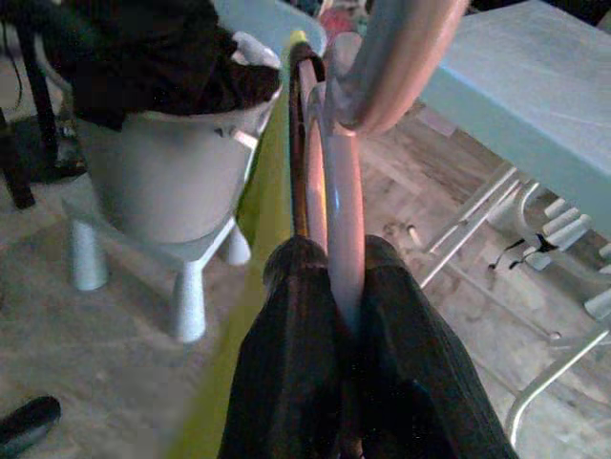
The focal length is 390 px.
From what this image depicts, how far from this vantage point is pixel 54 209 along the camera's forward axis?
3.359 ft

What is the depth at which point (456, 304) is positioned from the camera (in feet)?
3.826

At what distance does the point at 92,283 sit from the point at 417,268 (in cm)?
91.7

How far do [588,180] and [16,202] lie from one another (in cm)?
118.7

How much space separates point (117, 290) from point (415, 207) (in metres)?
1.007

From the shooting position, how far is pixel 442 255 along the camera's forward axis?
0.907 m

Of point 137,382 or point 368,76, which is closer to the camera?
point 368,76

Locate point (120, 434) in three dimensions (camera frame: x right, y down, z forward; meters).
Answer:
(-0.369, 0.419, 0.759)

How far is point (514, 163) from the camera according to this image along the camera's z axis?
1.296 feet

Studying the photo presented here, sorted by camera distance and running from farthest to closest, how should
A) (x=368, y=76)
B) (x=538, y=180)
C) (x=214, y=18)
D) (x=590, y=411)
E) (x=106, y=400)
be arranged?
1. (x=590, y=411)
2. (x=106, y=400)
3. (x=214, y=18)
4. (x=538, y=180)
5. (x=368, y=76)

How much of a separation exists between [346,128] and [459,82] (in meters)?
0.386

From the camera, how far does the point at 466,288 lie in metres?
1.218

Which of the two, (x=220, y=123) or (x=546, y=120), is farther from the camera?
(x=220, y=123)

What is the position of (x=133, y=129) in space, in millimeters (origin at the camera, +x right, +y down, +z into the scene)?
(-219, -120, 485)

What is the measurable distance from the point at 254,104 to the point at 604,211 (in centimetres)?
42.6

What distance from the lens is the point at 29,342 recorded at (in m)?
0.824

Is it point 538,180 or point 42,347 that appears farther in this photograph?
point 42,347

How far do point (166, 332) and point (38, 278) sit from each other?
0.331 metres

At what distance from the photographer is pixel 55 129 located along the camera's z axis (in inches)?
41.88

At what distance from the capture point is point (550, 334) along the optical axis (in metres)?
1.183

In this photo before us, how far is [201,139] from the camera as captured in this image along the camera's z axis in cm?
52.1

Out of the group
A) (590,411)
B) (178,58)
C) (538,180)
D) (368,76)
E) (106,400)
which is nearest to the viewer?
(368,76)

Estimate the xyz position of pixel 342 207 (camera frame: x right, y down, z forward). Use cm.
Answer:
(0.7, -0.3, 7.1)
